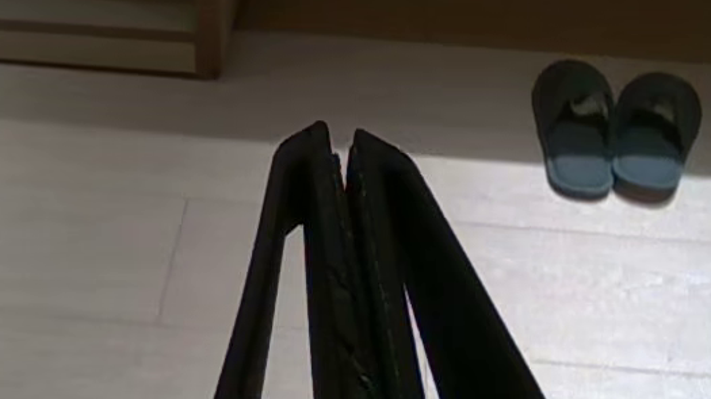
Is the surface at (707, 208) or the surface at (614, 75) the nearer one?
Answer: surface at (707, 208)
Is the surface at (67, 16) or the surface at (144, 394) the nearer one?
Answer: surface at (144, 394)
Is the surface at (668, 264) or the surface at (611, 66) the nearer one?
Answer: surface at (668, 264)
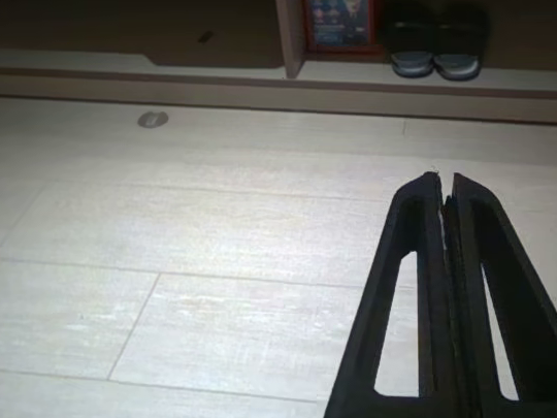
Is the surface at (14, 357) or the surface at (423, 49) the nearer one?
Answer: surface at (14, 357)
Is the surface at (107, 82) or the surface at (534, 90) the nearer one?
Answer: surface at (534, 90)
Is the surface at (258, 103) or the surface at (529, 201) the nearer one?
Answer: surface at (529, 201)
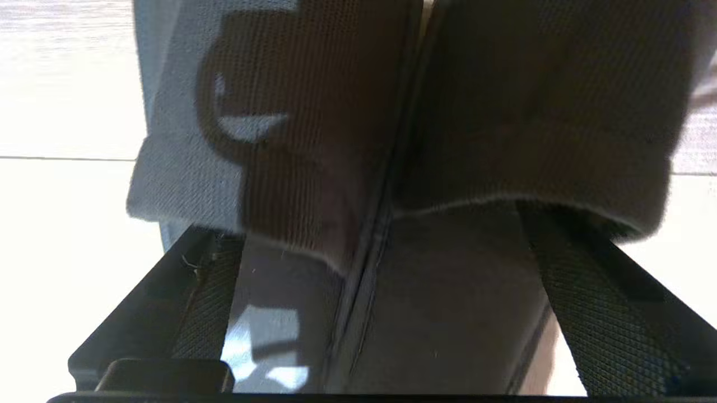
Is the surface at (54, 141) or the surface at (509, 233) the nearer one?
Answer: surface at (509, 233)
